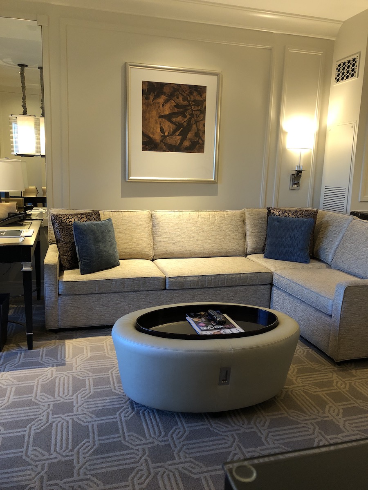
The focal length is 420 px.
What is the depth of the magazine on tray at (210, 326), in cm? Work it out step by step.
Opposite edges: (186, 314), (243, 331)
True size across the view: about 33.3 cm
Apparent size = sqrt((243 - 186)^2 + (331 - 314)^2) = 59 px
Distance from the camera = focal length * true size / apparent size = 420 * 33.3 / 59 = 237.1 cm
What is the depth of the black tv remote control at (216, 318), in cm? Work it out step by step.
Opposite edges: (207, 317), (224, 317)
True size across the view: about 9.8 cm
Apparent size = 224 - 207 = 17 px
Distance from the camera = focal length * true size / apparent size = 420 * 9.8 / 17 = 242.1 cm
